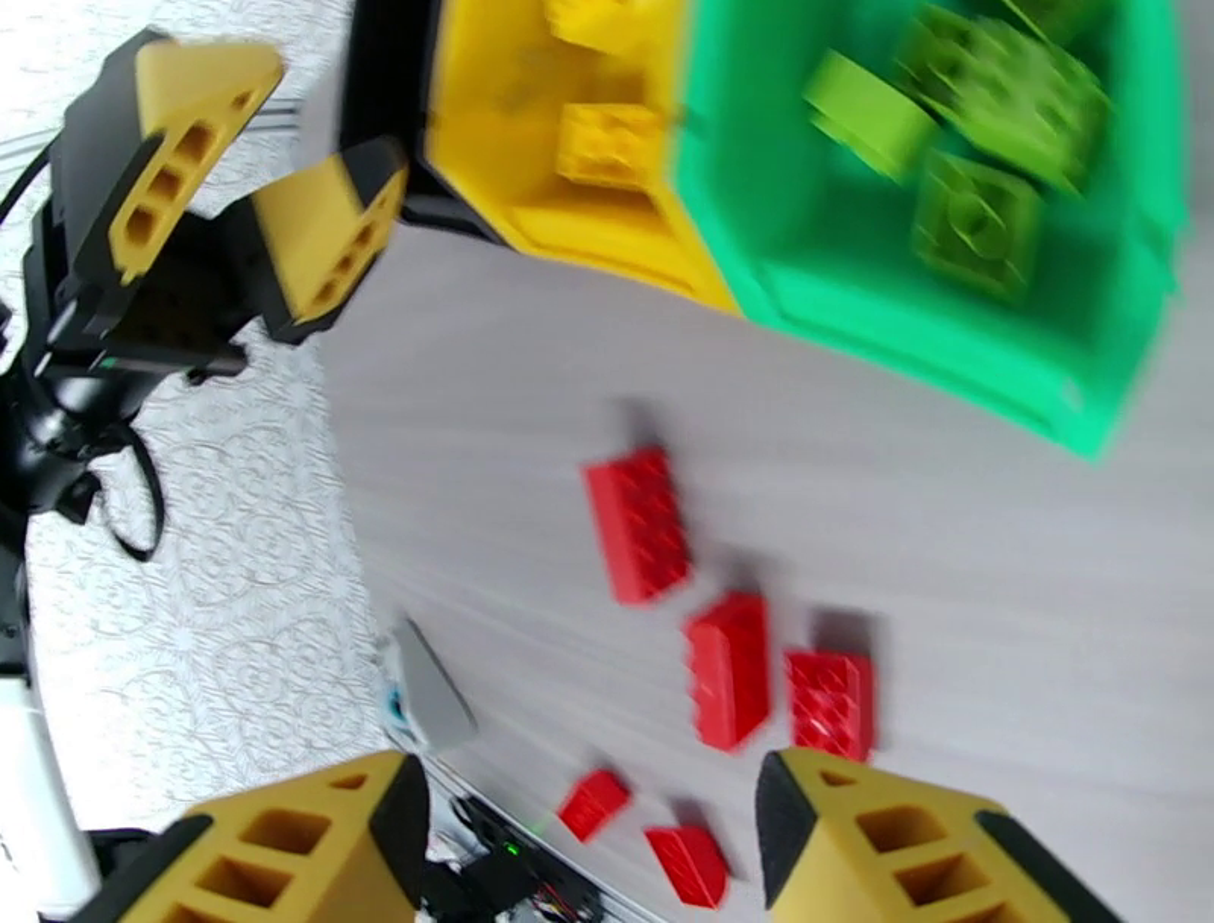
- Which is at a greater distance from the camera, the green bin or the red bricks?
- The red bricks.
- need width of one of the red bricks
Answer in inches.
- 1.5 inches.
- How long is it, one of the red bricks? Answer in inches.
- 2.5 inches.
